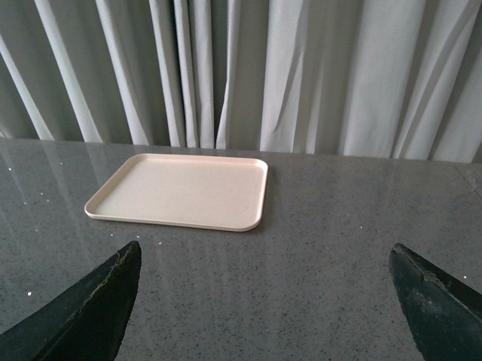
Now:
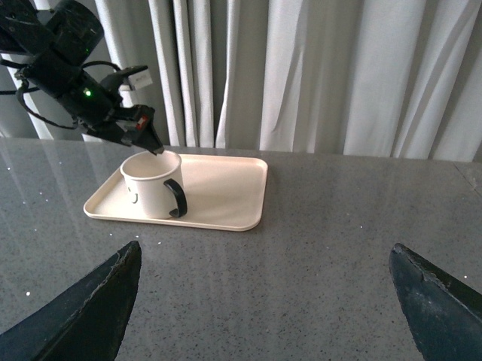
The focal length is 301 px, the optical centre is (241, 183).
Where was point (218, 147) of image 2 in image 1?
[218, 147]
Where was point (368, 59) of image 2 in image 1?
[368, 60]
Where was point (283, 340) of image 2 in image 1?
[283, 340]
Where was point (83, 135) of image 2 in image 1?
[84, 136]
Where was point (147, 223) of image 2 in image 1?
[148, 224]
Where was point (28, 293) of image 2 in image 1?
[29, 293]
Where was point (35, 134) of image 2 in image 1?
[35, 134]
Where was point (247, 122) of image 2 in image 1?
[247, 123]
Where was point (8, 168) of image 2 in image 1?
[9, 169]
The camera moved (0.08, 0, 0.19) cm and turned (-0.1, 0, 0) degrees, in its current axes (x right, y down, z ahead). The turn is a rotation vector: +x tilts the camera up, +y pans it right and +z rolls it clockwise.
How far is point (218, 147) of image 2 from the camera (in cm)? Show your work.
Match in image 1: (218, 147)
Lens distortion: small
Corrected for the turn = (218, 147) rotated by (0.1, 0, 0) degrees = (218, 146)
Parallax in y = 146 - 147 = -1 px, too small to triangulate
Depth by eye ≈ 72.3 cm
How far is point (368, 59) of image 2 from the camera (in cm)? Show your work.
Match in image 1: (368, 60)
Lens distortion: small
Corrected for the turn = (368, 60) rotated by (0.1, 0, 0) degrees = (368, 59)
Parallax in x = 368 - 368 = 0 px, too small to triangulate
Depth by eye ≈ 55.2 cm
